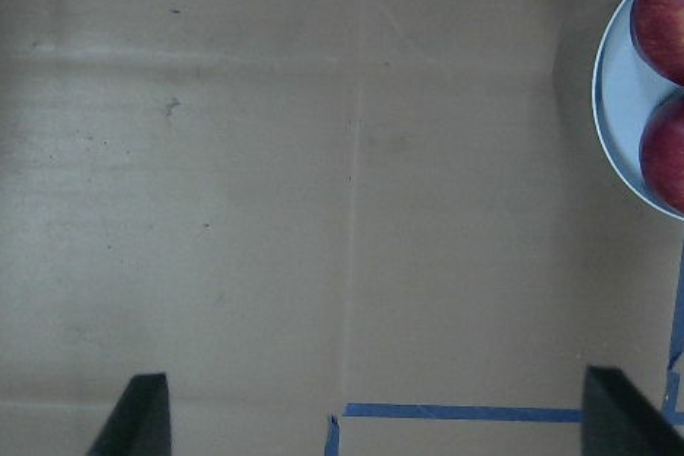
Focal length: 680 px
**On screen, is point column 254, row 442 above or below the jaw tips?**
below

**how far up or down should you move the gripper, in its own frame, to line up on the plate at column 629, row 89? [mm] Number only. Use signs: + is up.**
64

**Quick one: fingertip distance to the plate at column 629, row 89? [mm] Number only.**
344

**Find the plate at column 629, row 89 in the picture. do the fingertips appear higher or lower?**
lower

